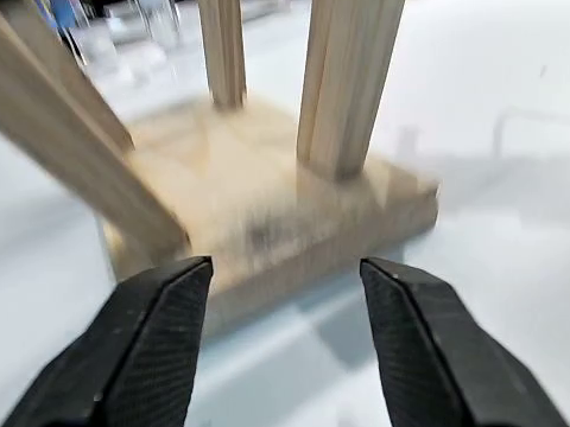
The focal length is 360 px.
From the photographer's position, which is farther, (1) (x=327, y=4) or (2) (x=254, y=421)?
(1) (x=327, y=4)

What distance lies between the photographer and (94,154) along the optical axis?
0.12m

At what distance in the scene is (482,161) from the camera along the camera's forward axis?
20.4 cm

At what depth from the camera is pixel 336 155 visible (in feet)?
0.58

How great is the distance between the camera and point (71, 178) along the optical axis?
0.378 feet

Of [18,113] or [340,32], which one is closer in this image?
[18,113]

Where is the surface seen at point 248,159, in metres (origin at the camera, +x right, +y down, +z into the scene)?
(-0.022, -0.032, 0.219)

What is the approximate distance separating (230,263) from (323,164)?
0.07 meters

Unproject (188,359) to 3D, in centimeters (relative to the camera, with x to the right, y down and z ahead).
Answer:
(-2.2, 3.4, 8.0)

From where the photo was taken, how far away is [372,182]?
174mm

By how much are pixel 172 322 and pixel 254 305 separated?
0.07 meters

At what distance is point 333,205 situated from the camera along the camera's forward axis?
16.3cm

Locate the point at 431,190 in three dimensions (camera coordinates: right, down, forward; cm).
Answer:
(6.5, -1.0, 16.1)

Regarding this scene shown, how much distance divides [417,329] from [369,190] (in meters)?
0.11

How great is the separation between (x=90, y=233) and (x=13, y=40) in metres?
0.14

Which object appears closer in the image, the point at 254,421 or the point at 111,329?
the point at 111,329

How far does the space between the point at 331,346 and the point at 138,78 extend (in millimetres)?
532

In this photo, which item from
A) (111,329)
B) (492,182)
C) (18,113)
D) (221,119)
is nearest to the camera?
(111,329)

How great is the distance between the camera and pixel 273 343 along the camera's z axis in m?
0.13

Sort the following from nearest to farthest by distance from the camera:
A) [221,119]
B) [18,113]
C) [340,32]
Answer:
1. [18,113]
2. [340,32]
3. [221,119]

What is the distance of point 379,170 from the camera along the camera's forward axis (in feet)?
0.59

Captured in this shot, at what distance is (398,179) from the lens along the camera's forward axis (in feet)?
0.56

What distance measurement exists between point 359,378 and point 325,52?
12.9cm
